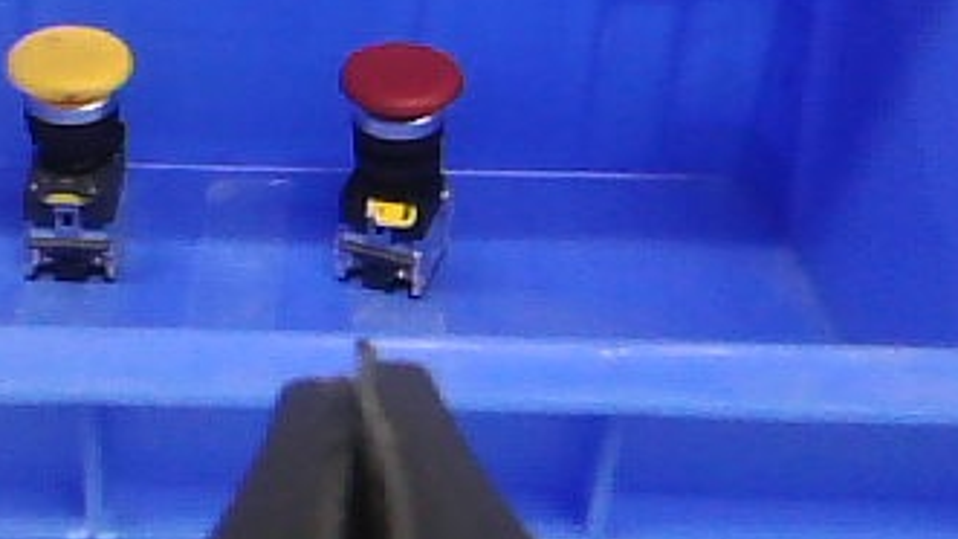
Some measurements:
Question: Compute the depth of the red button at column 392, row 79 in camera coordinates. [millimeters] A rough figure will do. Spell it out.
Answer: four hundred thirty-nine millimetres

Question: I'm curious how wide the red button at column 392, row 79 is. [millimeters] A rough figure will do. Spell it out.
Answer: thirty-seven millimetres

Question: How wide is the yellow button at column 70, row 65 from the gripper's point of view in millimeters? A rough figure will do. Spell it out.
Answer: thirty-seven millimetres

